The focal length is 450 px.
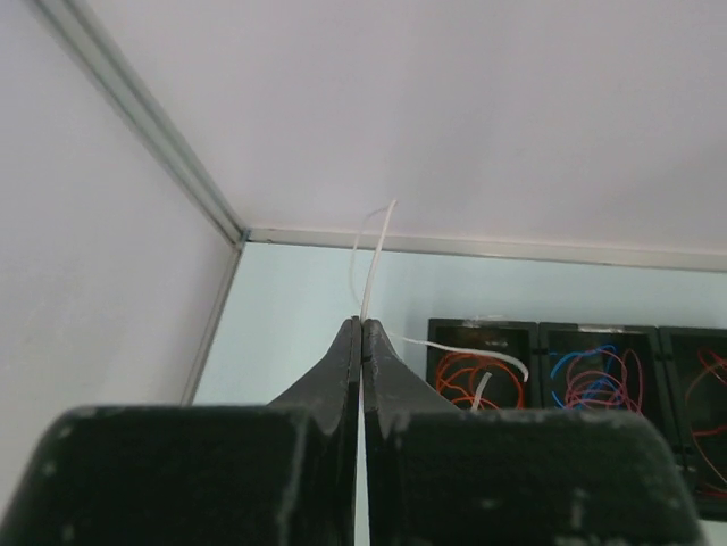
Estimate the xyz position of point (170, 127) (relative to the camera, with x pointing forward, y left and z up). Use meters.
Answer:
(0.537, 0.236, 0.174)

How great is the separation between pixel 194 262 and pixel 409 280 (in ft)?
1.037

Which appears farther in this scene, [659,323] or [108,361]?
[659,323]

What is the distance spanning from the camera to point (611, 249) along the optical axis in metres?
0.607

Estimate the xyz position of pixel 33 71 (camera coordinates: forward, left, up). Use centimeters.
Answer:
(39.2, 29.4, 17.7)

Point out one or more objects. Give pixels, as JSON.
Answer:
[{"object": "thin white cable", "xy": [376, 256]}]

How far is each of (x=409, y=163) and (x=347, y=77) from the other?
0.133 meters

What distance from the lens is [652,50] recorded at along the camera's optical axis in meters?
0.355

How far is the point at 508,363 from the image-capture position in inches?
21.11

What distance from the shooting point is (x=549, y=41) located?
363 mm

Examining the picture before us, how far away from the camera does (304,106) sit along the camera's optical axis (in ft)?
1.560

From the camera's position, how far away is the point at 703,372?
48.0 centimetres

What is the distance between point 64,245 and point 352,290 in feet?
1.144

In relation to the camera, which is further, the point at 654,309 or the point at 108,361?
the point at 654,309

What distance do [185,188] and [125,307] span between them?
182 millimetres

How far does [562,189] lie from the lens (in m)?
0.520

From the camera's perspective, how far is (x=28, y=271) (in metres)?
0.405
